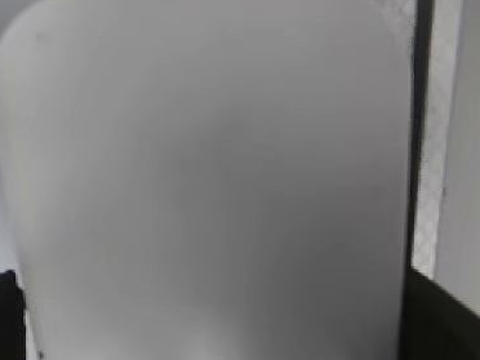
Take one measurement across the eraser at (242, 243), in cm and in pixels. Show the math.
Physical size ≈ 6.0 cm
Edges: (16, 243), (404, 243)
Size in the image = 404 - 16 = 388 px
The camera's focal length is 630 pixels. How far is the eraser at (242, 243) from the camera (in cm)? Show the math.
Depth = focal length × physical size / size in the image = 630 × 6.0 / 388 = 9.7 cm
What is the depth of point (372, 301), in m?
0.101
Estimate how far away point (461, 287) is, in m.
0.147
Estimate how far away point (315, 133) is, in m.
0.091
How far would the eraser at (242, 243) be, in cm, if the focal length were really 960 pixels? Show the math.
Depth = focal length × physical size / size in the image = 960 × 6.0 / 388 = 14.8 cm
